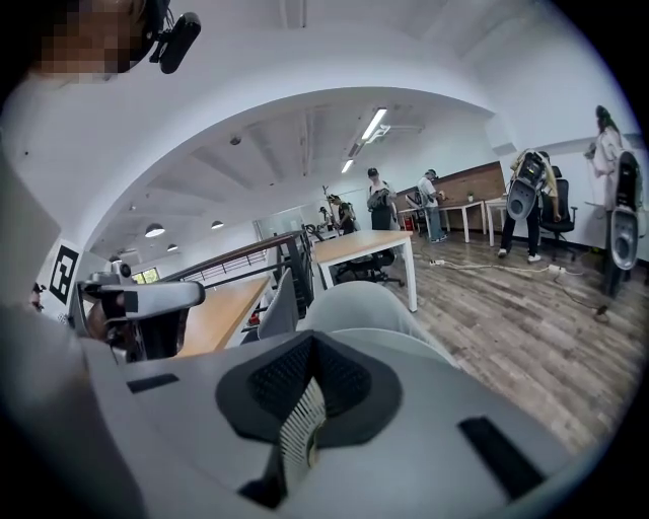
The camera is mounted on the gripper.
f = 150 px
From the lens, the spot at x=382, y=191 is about 1.6m away.
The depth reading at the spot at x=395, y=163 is 3.9m.
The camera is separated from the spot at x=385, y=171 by 4.5m.
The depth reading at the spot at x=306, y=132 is 2.8m.
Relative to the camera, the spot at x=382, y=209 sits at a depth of 1.6m.
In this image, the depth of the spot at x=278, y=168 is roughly 4.6m.
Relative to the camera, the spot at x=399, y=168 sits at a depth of 3.9m.
